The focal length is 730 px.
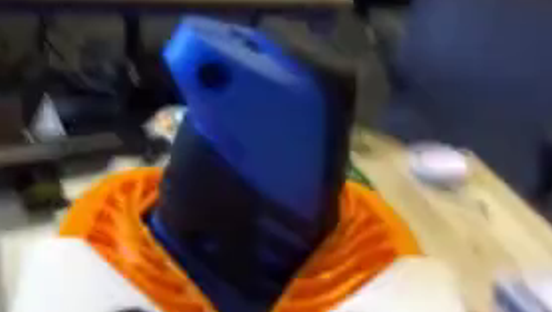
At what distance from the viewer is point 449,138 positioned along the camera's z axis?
2022mm

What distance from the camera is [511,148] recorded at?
75.98 inches

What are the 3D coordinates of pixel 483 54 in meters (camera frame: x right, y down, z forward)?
(0.552, -0.272, 1.975)

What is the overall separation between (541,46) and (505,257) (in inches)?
46.74

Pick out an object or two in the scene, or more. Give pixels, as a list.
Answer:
- screwdriver (249, 173)

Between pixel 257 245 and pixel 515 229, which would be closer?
pixel 257 245

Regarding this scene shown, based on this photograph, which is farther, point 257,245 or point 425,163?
point 425,163

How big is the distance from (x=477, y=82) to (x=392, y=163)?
1.043 meters

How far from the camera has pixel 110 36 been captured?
3.269 metres

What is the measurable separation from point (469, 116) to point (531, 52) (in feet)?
0.737

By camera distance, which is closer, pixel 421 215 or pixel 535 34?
pixel 421 215

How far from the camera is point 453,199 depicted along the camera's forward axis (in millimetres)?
968

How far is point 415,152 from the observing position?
1.052 m

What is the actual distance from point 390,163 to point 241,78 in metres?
0.885

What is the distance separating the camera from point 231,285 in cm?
16.8

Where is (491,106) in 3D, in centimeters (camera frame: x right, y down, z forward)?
(56.7, -13.3, 196.1)

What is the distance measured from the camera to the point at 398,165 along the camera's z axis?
3.379ft

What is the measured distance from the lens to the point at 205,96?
0.164 meters
